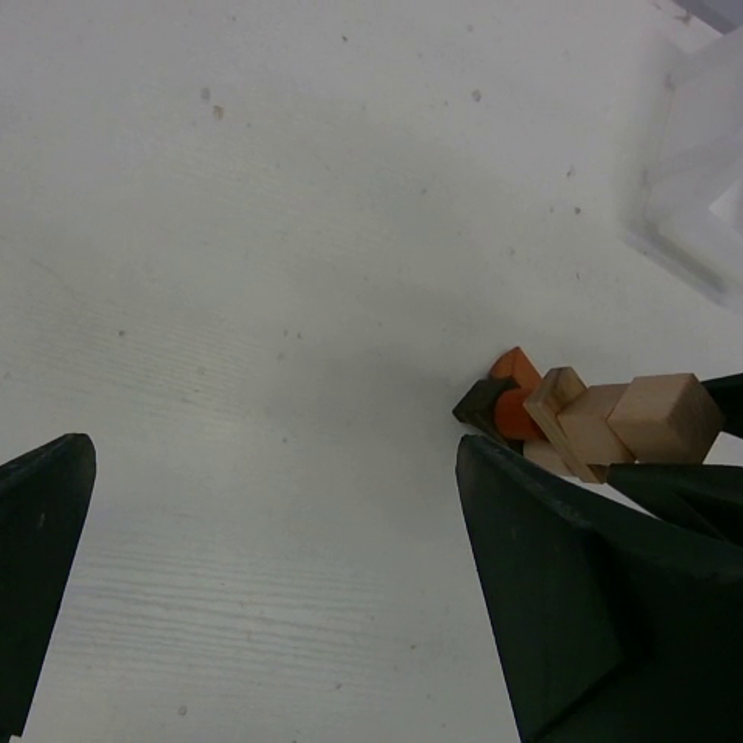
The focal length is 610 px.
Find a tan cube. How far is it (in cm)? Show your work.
Pixel: (666, 418)
Endpoints: (609, 419), (722, 419)
Span in pixels = 722 − 609 = 113 px
True span ≈ 4.9 cm
Depth = focal length × true span / span in pixels = 610 × 4.9 / 113 = 26.5 cm
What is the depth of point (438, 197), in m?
0.381
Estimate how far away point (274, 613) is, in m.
0.319
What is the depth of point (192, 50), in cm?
32.4
